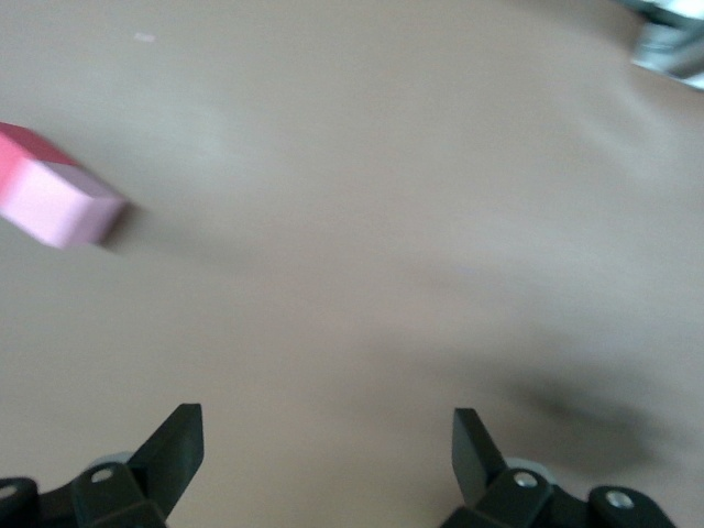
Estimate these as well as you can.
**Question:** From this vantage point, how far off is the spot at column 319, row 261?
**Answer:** 0.459 m from the camera.

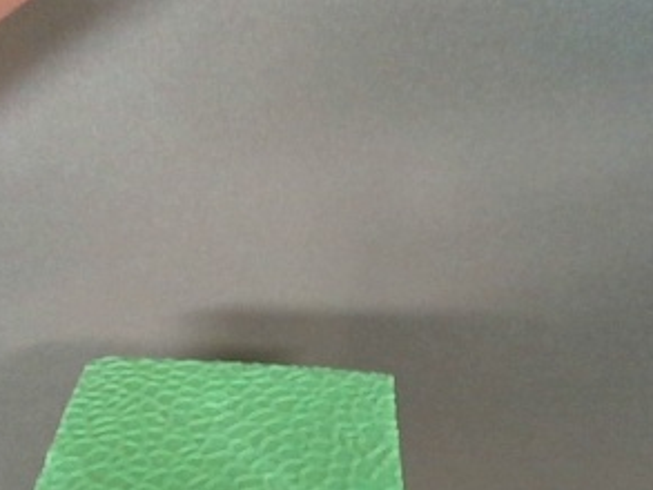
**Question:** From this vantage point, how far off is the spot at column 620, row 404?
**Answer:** 0.227 m from the camera.

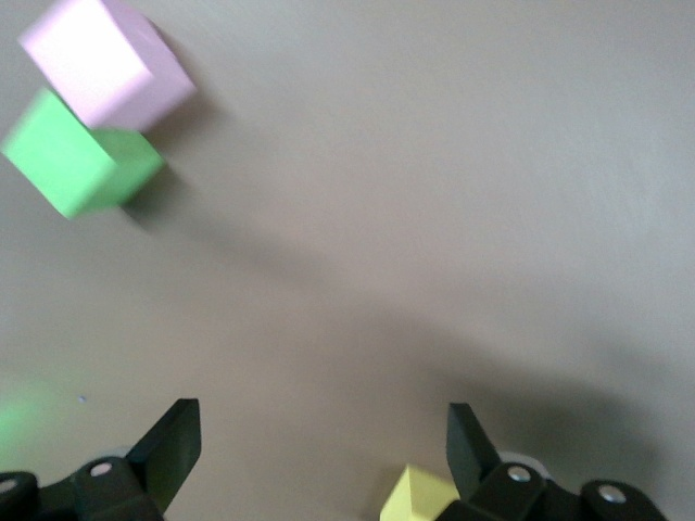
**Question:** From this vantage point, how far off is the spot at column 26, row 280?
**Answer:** 0.379 m from the camera.

